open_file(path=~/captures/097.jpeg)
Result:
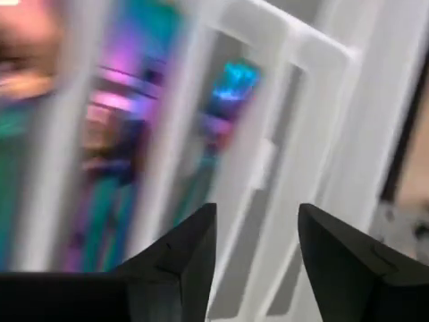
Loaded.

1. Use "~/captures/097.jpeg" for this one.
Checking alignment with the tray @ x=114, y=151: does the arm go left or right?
Left
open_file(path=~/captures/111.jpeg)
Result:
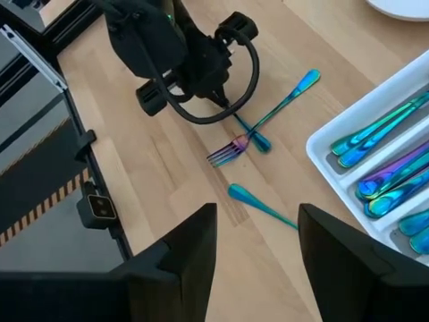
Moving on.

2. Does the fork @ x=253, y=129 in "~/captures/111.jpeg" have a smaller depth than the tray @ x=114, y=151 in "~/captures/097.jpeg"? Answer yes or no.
No
